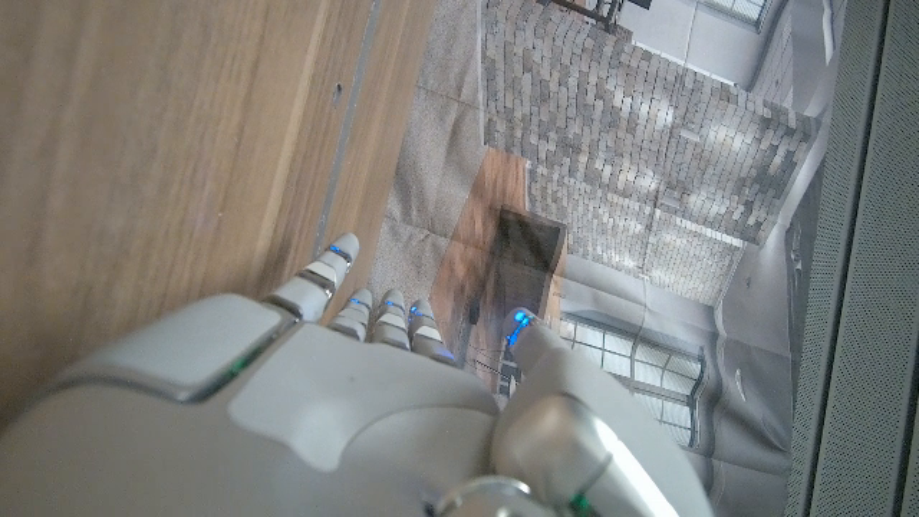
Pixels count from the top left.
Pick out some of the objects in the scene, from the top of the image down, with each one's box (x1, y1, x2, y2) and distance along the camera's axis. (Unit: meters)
wooden cabinet: [0, 0, 434, 425], 0.099 m
window: [560, 315, 702, 447], 0.584 m

